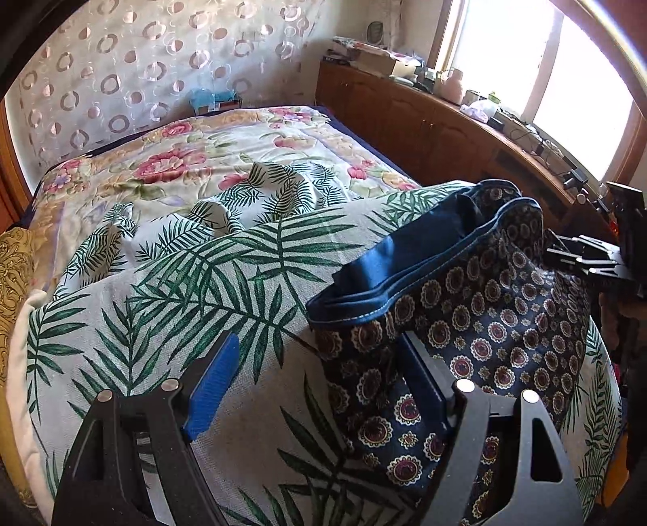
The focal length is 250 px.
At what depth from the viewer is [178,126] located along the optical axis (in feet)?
2.66

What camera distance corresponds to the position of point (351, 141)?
907 millimetres

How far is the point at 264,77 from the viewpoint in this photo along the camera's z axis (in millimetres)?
1324

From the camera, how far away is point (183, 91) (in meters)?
1.12

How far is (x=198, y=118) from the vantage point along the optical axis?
86.8cm

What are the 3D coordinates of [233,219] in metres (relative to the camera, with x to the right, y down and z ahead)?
(-0.161, -0.102, 0.456)

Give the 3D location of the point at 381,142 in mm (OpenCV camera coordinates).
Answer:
(407, -820, 1388)

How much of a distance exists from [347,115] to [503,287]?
176.1 cm

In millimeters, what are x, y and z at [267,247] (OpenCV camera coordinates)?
(-31, -16, 154)

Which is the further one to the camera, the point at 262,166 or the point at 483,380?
the point at 262,166

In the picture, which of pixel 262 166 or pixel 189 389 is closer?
pixel 189 389

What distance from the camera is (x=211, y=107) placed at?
46.44 inches

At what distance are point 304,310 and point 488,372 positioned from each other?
11.5 centimetres

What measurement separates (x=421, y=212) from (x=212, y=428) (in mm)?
215

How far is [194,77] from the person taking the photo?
109.0 centimetres

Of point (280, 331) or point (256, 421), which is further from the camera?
point (280, 331)

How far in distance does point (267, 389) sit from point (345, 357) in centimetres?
3.9

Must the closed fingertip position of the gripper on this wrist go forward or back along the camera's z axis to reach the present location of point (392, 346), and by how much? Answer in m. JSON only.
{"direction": "back", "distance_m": 0.026}

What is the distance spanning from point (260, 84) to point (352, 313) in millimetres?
1876

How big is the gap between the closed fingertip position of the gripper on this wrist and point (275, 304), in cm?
2.9

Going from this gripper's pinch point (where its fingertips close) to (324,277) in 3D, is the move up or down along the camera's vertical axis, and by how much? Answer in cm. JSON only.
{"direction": "up", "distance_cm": 3.2}

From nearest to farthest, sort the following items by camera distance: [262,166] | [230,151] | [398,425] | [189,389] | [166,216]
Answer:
[189,389] → [398,425] → [166,216] → [262,166] → [230,151]

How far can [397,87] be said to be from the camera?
1.09 m

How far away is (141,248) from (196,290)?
0.35 meters

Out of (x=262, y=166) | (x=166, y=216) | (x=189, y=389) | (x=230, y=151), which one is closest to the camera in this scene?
(x=189, y=389)

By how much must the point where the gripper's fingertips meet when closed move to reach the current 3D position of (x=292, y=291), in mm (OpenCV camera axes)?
(-13, -25, 8)

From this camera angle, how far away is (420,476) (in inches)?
3.01
